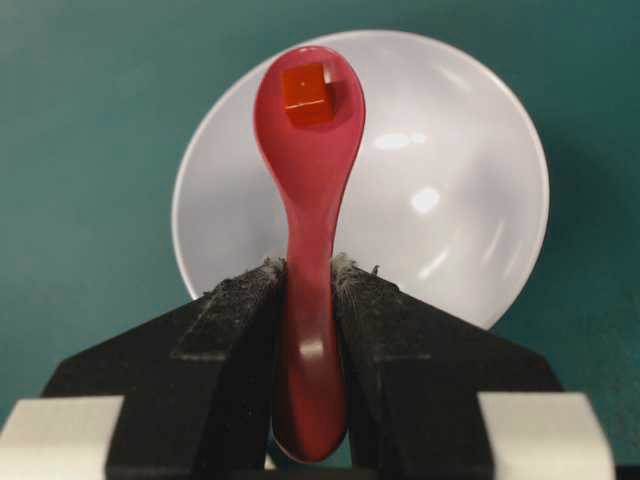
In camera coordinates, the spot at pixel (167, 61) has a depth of 39 cm.
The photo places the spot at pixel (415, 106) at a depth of 31 cm.
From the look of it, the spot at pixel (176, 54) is 39 cm from the camera.
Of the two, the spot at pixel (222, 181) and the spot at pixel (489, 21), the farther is the spot at pixel (489, 21).
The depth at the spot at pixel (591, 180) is 31 cm.
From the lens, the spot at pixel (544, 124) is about 32 cm away.
